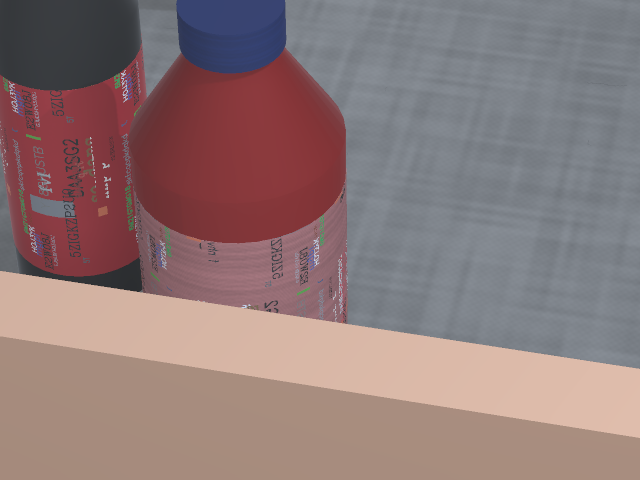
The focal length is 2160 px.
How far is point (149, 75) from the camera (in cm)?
81.8
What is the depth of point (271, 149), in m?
0.601
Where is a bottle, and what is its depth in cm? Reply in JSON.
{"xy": [241, 170], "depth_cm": 60.0}
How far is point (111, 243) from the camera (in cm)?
70.7
